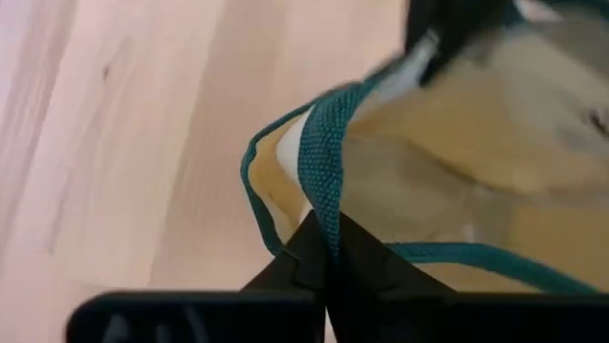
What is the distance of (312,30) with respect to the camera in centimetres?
23.5

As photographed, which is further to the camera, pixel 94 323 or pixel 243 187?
pixel 243 187

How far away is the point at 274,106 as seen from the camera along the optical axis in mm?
230

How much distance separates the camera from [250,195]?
21.9 centimetres

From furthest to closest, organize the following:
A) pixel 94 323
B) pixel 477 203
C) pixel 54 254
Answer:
pixel 477 203
pixel 54 254
pixel 94 323

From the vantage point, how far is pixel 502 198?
24.7cm

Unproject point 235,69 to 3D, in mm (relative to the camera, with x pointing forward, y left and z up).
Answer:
(226, 49, 72)

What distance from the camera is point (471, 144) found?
0.232m

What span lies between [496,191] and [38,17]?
1.141ft

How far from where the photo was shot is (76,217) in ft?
0.688

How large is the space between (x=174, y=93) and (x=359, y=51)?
137mm

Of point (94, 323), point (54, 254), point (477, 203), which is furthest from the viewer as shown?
point (477, 203)

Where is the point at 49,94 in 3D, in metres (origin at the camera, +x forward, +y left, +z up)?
(0.210, 0.171, 0.052)

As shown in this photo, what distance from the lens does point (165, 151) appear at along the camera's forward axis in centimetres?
21.8

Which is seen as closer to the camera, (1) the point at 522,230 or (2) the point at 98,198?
(2) the point at 98,198

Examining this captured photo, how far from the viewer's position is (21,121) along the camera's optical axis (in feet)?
0.679

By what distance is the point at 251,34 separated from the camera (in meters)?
0.229

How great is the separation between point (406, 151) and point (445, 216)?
0.196ft

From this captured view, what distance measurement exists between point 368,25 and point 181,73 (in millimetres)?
141

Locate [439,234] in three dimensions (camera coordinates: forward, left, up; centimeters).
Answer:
(24.0, -10.1, -4.7)

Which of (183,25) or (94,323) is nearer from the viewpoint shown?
(94,323)

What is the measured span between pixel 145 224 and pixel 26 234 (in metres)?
0.075

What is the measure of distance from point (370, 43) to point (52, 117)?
0.747ft
